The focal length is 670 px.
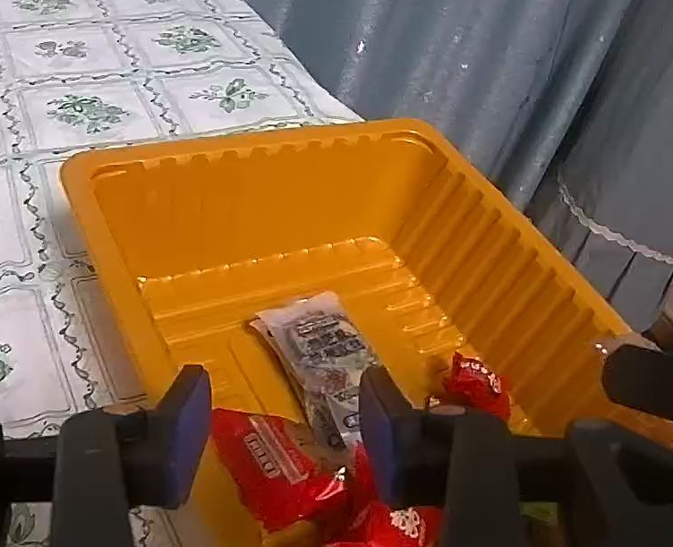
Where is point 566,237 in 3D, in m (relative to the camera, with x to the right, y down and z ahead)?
(0.467, -0.067, 1.308)

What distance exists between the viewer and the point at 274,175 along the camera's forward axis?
1.100 feet

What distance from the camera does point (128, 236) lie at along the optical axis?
303 mm

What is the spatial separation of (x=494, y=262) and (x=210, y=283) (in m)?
0.146

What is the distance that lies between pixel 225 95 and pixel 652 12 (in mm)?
958

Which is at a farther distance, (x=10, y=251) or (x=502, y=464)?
(x=10, y=251)

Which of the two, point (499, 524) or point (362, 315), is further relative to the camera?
point (362, 315)

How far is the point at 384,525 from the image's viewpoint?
21.6 centimetres

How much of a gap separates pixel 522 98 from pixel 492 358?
3.389 ft

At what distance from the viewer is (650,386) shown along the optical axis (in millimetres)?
183

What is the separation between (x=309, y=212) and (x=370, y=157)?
0.153 ft

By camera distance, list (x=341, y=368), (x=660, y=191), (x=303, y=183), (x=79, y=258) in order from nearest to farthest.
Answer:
(x=341, y=368) < (x=79, y=258) < (x=303, y=183) < (x=660, y=191)

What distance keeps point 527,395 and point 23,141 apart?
0.318m

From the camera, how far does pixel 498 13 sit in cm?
115.2

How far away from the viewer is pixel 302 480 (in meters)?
0.226

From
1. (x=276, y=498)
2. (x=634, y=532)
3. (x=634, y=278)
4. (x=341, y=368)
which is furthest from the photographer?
(x=634, y=278)

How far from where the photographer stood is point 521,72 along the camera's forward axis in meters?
1.228

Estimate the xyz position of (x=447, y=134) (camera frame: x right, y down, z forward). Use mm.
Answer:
(224, -276, 1320)

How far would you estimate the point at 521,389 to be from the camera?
0.332 metres

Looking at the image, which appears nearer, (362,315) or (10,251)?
(10,251)

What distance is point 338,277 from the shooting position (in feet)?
1.202

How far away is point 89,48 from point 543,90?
3.466 ft

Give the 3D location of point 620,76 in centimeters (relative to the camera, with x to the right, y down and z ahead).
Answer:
(53.9, -35.7, 114.2)
